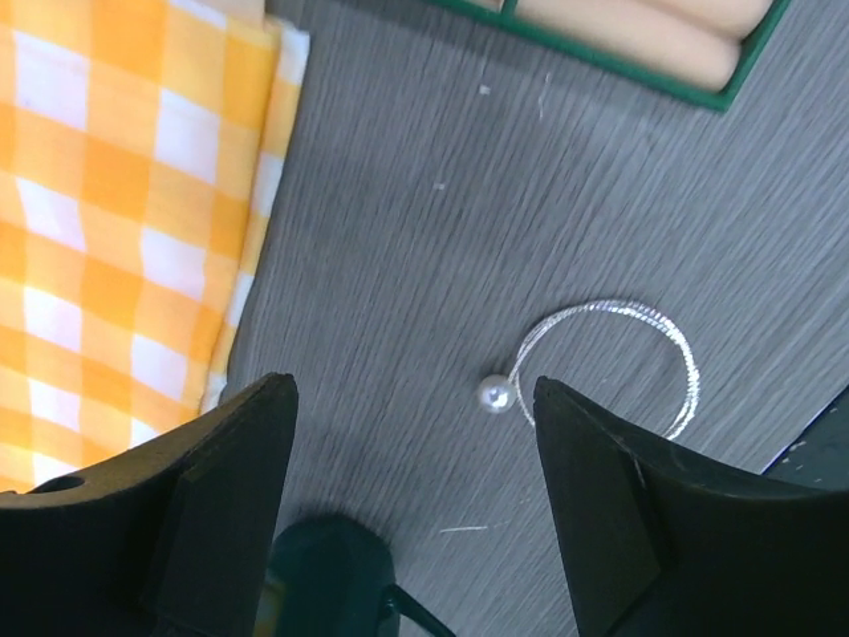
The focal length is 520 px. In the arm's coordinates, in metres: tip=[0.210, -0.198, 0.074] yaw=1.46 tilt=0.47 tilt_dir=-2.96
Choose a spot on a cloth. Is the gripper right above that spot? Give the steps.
Cloth: at (149, 109)
Going straight down, the gripper lands at: (438, 303)
Error right in the image ≈ -0.100 m
Error up in the image ≈ 0.071 m
Image right, in the arm's axes = (cos(yaw), sin(yaw)) = (cos(1.46), sin(1.46)) = (0.111, 0.994)
Image up, in the arm's axes = (-sin(yaw), cos(yaw)) = (-0.994, 0.111)
Move = error right * image right + error up * image up = -0.100 * (0.111, 0.994) + 0.071 * (-0.994, 0.111) = (-0.082, -0.092) m
New position = tip + move = (0.210, -0.198) + (-0.082, -0.092) = (0.128, -0.290) m
Distance to move = sqrt((-0.082)^2 + (-0.092)^2) = 0.123 m
Lined up (within 0.02 m)? 0.123 >= 0.02, so no
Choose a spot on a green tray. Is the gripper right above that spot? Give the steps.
Green tray: at (730, 93)
Going straight down, the gripper lands at: (438, 303)
Error right in the image ≈ 0.082 m
Error up in the image ≈ 0.077 m
Image right, in the arm's axes = (cos(yaw), sin(yaw)) = (cos(1.46), sin(1.46)) = (0.111, 0.994)
Image up, in the arm's axes = (-sin(yaw), cos(yaw)) = (-0.994, 0.111)
Move = error right * image right + error up * image up = 0.082 * (0.111, 0.994) + 0.077 * (-0.994, 0.111) = (-0.067, 0.090) m
New position = tip + move = (0.210, -0.198) + (-0.067, 0.090) = (0.143, -0.108) m
Distance to move = sqrt((-0.067)^2 + 0.090^2) = 0.112 m
Lined up (within 0.02 m)? 0.112 >= 0.02, so no
